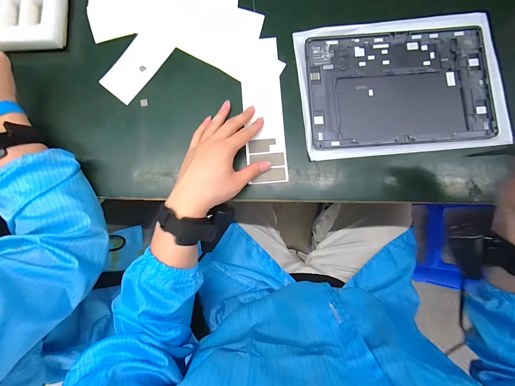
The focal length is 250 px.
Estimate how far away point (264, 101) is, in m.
0.368
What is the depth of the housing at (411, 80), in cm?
35.9
